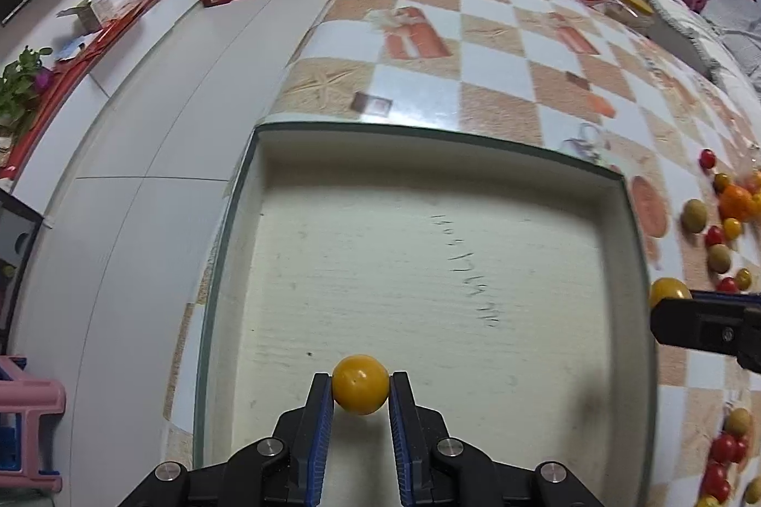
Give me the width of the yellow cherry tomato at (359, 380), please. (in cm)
Around 2.0 centimeters across.

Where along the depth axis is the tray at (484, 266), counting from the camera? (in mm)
Roughly 163 millimeters.

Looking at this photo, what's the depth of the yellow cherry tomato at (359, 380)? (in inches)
4.4 inches or so.

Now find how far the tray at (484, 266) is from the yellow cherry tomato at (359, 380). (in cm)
Roughly 9.2 centimeters.

